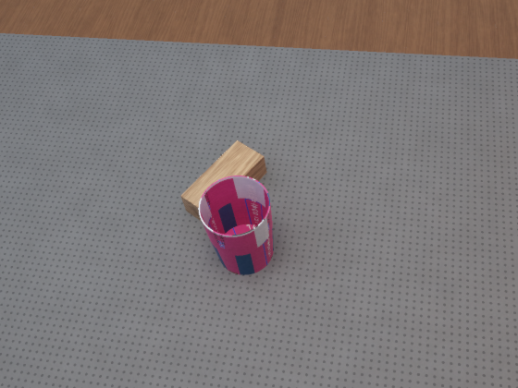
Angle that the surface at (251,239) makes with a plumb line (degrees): 2
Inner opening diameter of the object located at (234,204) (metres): 0.092
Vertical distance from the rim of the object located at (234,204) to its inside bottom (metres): 0.114
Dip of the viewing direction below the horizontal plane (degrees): 55
